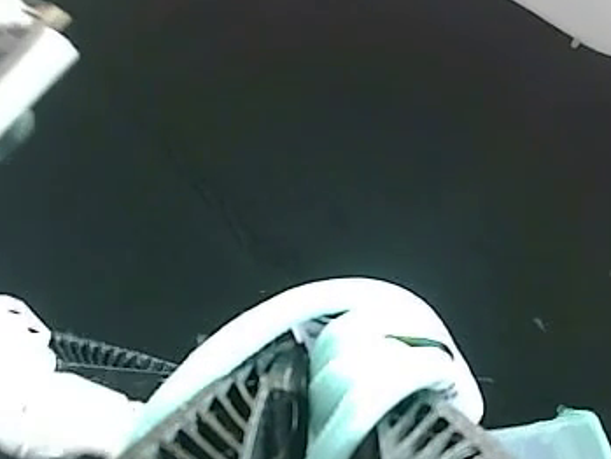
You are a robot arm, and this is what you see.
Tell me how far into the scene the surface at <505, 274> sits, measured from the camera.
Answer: 20.1 inches.
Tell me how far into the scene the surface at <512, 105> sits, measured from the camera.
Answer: 24.1 inches.
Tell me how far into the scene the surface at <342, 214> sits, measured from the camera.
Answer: 21.5 inches.
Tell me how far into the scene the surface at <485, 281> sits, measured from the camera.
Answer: 20.0 inches.
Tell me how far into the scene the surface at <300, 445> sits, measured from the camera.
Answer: 4.9 inches.
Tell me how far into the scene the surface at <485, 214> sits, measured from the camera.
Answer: 21.3 inches.
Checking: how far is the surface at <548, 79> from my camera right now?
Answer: 24.8 inches.
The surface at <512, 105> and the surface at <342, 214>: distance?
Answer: 6.8 inches.
